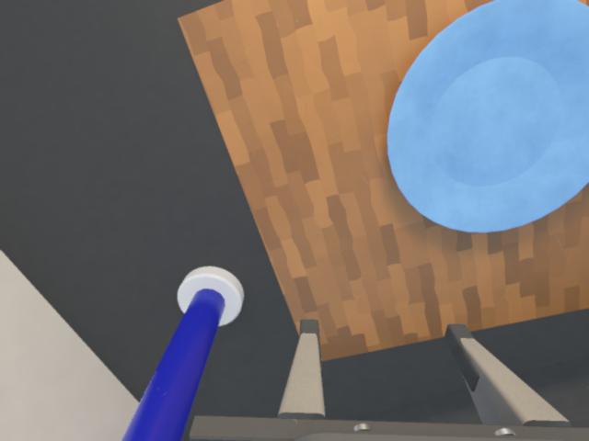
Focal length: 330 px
The camera is separated from the plate @ (496, 117) by 37.1 cm.
The camera is separated from the point at (434, 325) by 49.2 cm.
The camera is separated from the point at (197, 202) by 43.0 cm.
The camera is separated from the point at (210, 387) by 56.1 cm.
The camera is separated from the point at (323, 321) by 49.6 cm.
The camera is separated from the point at (243, 331) by 51.1 cm.
